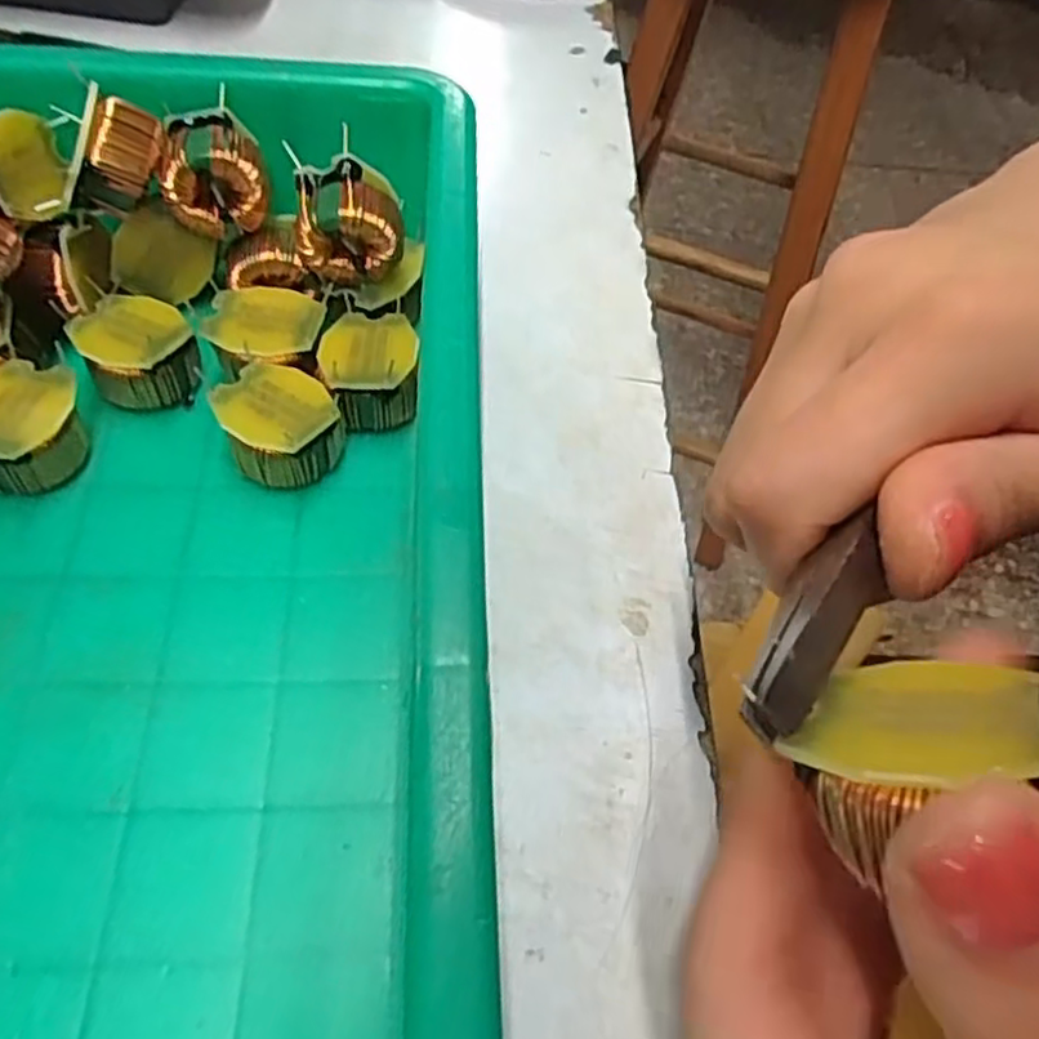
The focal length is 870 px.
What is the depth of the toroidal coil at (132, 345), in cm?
23.4
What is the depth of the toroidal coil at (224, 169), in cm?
23.3
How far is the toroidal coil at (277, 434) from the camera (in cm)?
22.3
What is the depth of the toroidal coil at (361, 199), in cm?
23.2
